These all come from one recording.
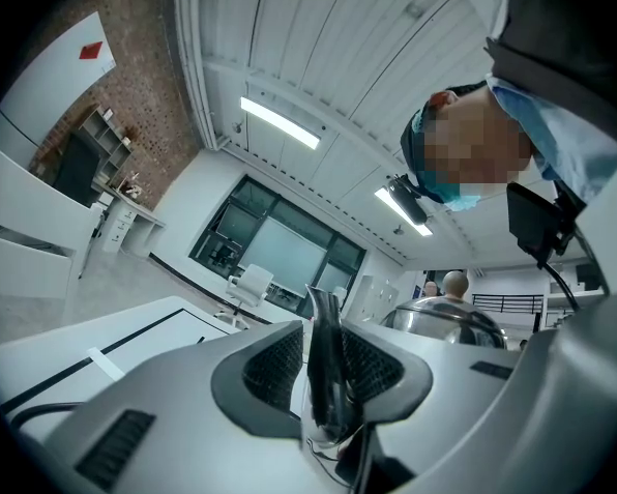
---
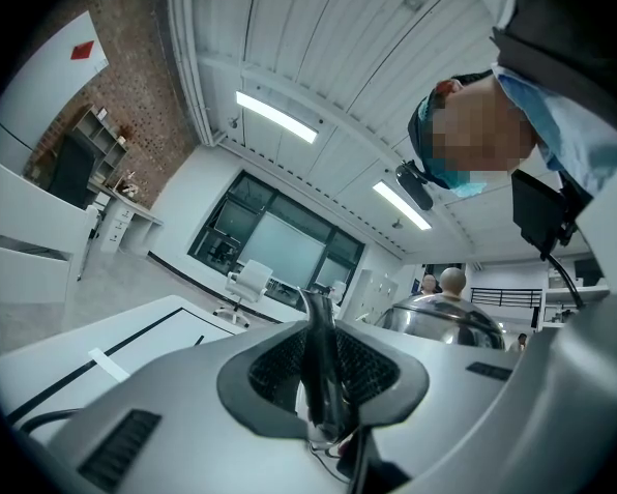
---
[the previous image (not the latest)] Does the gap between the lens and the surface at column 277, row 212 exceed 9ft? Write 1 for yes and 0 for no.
1
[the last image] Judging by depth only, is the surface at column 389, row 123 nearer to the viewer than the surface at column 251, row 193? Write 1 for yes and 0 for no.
1
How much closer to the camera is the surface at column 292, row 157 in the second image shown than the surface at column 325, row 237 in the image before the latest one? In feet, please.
3.7ft
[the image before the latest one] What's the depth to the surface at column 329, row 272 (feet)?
12.4ft
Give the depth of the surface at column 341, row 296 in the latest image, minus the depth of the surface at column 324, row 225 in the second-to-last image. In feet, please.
-2.7ft
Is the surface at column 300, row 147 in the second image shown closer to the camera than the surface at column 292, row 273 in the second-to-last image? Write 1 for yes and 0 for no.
1
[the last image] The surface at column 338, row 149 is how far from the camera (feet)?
6.9ft
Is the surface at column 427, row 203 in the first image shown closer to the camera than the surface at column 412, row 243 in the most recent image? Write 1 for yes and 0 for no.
1
